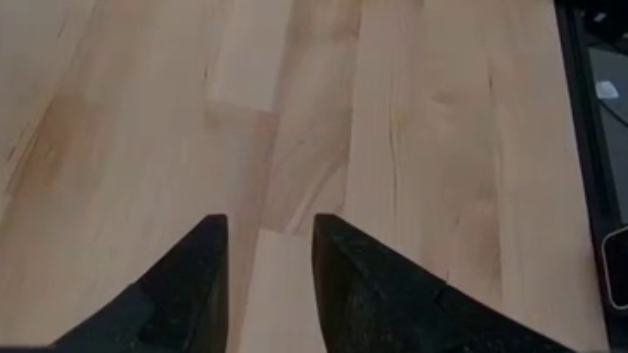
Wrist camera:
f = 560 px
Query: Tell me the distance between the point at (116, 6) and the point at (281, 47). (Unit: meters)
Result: 0.117
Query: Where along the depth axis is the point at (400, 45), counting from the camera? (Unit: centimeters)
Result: 40.2
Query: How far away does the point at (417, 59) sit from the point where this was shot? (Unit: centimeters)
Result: 39.9
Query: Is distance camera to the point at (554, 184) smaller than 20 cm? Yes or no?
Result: No.
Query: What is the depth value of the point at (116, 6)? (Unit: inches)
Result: 14.4
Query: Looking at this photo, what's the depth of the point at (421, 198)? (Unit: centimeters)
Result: 34.8
